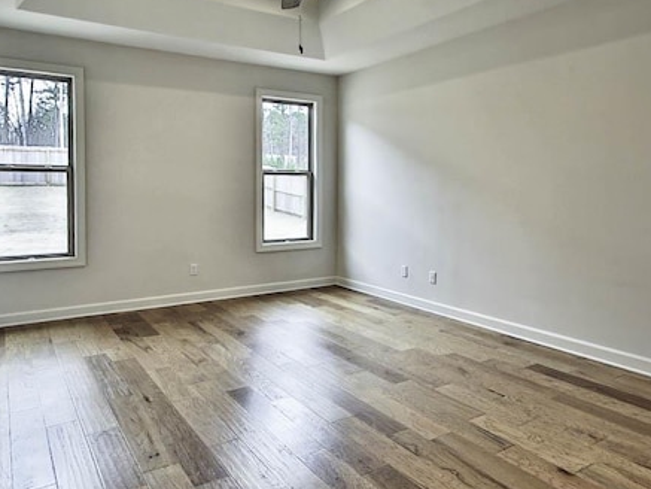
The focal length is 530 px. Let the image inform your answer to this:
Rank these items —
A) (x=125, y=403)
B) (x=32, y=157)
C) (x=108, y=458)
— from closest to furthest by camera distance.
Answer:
(x=108, y=458) → (x=125, y=403) → (x=32, y=157)

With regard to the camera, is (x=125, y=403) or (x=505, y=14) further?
(x=505, y=14)

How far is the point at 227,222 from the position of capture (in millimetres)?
5813

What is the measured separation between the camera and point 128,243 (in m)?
5.22

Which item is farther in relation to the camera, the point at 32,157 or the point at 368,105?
the point at 368,105

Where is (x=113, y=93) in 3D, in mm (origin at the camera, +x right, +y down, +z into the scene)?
(-2004, -1430, 5028)

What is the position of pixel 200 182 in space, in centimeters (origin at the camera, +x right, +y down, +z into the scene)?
(-132, -65, 559)

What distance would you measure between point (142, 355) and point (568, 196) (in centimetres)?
341

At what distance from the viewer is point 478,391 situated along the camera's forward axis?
3.30m

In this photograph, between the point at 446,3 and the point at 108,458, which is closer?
the point at 108,458

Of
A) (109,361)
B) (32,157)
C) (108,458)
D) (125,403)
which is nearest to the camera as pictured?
(108,458)

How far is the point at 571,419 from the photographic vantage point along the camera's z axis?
292cm

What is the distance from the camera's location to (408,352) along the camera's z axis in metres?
4.05

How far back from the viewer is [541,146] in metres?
4.23

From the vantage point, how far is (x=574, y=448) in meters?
2.60

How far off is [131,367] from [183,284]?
1.97 metres

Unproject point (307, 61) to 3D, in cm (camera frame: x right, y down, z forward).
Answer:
(-19, -195, 572)

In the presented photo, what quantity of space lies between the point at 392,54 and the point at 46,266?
388 cm

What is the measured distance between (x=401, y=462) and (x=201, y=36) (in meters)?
4.01

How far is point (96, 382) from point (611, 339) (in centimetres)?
354

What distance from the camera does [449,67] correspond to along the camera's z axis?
4984mm

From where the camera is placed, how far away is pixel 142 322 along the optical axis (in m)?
4.82

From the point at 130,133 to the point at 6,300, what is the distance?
1879 millimetres
